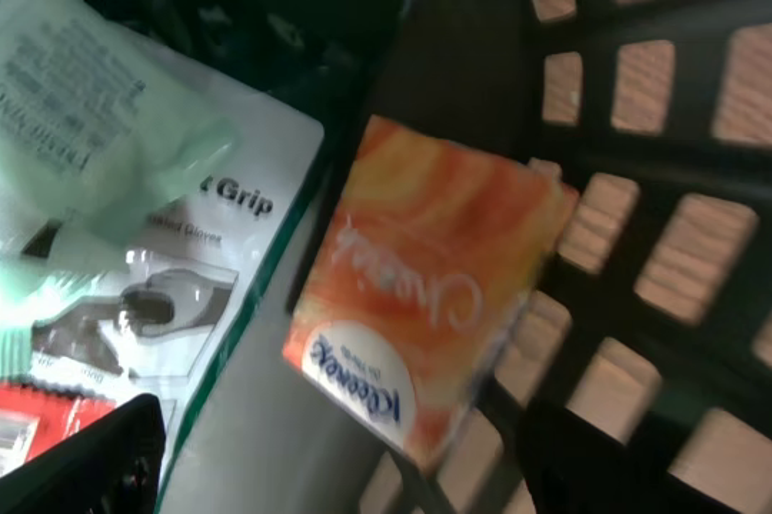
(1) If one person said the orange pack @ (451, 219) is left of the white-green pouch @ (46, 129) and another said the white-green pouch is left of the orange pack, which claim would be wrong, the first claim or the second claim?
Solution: The first claim.
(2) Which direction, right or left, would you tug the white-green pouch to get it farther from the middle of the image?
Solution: Left.
